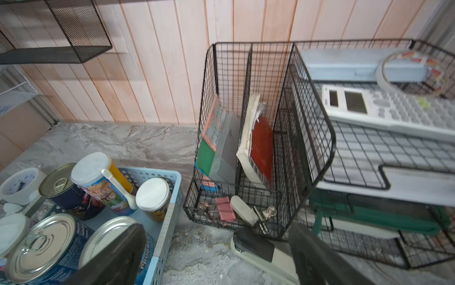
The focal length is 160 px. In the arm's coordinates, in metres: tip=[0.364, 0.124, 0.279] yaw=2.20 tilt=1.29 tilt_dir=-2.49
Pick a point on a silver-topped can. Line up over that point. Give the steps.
Silver-topped can: pixel (43, 260)
Going straight down, the gripper lands: below the picture
Gap right in the picture ~ -0.267 m
Gap up in the picture ~ 0.022 m
Picture right, in the arm's axes = (cos(yaw), sin(yaw)) = (cos(2.20), sin(2.20)) = (-0.589, 0.808)
Picture up, in the arm's axes = (-sin(yaw), cos(yaw)) = (-0.808, -0.589)
Move = gap right * picture right + gap up * picture up = -0.267 * (-0.589, 0.808) + 0.022 * (-0.808, -0.589) = (0.139, -0.229) m
New position = tip + move = (0.364, 0.124) + (0.139, -0.229) = (0.503, -0.105) m
Distance to move = sqrt(0.139**2 + (-0.229)**2) = 0.268 m
Lined up to begin with (within 0.02 m)? 0.268 >= 0.02, so no
